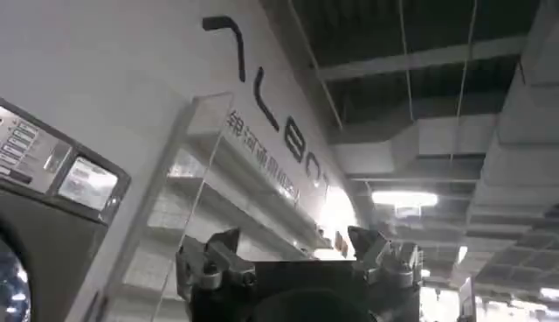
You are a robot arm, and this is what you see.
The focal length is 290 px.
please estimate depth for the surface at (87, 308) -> 1.47 m
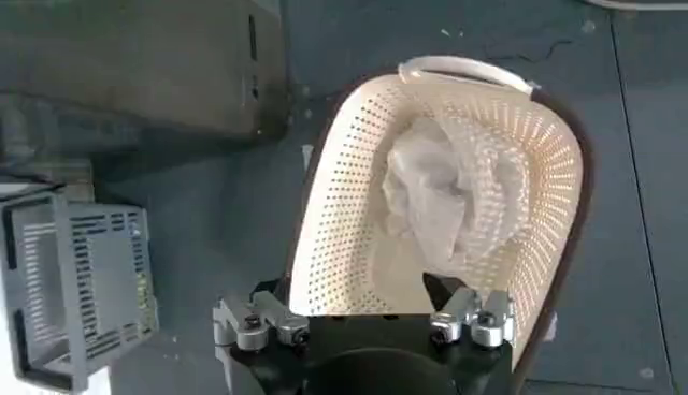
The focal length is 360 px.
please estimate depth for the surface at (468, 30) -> 0.54 m
